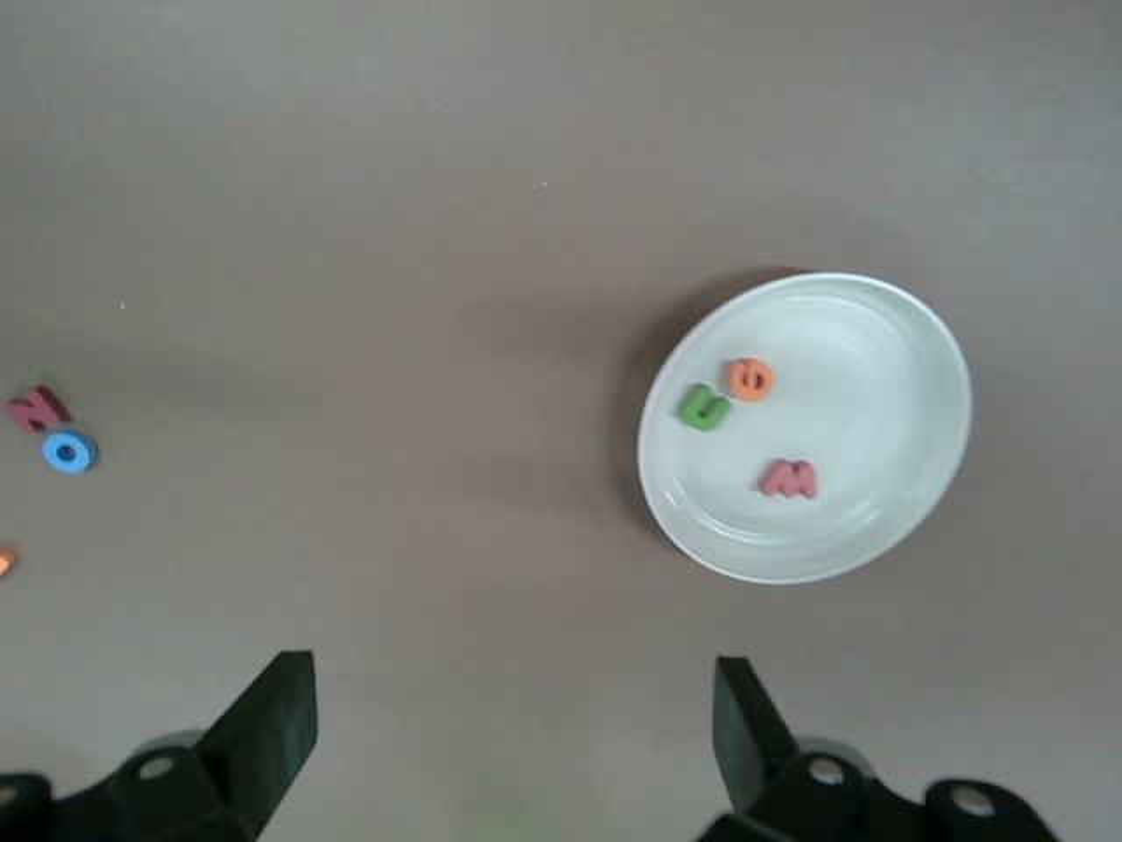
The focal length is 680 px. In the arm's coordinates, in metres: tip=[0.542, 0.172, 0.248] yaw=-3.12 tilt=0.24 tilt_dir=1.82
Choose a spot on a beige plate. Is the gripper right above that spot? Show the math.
Beige plate: pixel (877, 386)
Going straight down, the gripper lands at: (518, 377)
Gap right in the image ≈ 0.216 m
Gap up in the image ≈ -0.010 m
Image right, in the arm's axes = (cos(yaw), sin(yaw)) = (cos(-3.12), sin(-3.12)) = (-1.000, -0.022)
Image up, in the arm's axes = (-sin(yaw), cos(yaw)) = (0.022, -1.000)
Move = gap right × image right + gap up × image up = 0.216 × (-1.000, -0.022) + (-0.010) × (0.022, -1.000) = (-0.216, 0.005) m
Goal = tip + move = (0.542, 0.172) + (-0.216, 0.005) = (0.326, 0.177) m
Distance to move = √((-0.216)² + 0.005²) = 0.216 m
Lined up (within 0.02 m)? 0.216 ≥ 0.02, so no
